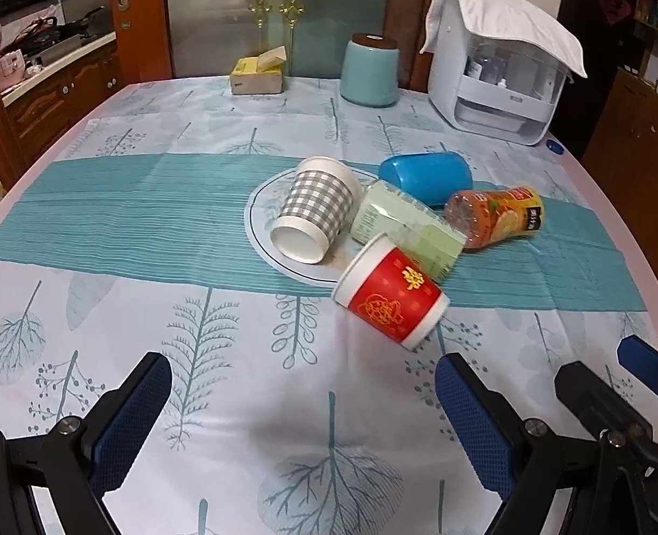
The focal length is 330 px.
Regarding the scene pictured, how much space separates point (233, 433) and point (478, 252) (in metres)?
0.31

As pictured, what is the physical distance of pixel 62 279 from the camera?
26.6cm

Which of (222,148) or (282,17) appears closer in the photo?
(222,148)

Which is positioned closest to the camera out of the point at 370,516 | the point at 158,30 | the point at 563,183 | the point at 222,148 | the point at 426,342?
the point at 370,516

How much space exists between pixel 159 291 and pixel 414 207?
0.25m

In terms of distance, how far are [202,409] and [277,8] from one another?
782mm

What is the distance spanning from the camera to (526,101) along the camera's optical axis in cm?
48.7

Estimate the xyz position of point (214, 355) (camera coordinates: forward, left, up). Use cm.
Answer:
(24.5, 9.0, -7.1)

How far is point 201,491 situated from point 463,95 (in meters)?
0.65

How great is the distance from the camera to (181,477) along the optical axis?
0.590 ft

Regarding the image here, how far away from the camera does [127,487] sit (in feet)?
0.54

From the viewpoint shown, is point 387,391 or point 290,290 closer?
point 387,391

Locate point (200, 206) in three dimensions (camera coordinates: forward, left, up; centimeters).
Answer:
(35.5, 14.7, 7.1)

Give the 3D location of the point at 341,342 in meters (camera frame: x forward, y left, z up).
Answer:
(0.267, -0.011, -0.062)

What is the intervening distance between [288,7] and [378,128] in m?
0.39

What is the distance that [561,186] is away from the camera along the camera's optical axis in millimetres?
503

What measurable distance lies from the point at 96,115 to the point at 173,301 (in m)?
0.55

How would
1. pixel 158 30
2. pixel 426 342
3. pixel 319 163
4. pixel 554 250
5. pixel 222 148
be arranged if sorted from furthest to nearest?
pixel 158 30, pixel 222 148, pixel 554 250, pixel 319 163, pixel 426 342

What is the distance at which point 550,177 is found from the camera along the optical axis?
517 millimetres

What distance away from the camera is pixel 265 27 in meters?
0.61

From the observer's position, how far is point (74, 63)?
1033mm

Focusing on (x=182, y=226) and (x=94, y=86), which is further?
(x=94, y=86)

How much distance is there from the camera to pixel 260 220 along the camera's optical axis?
1.150ft
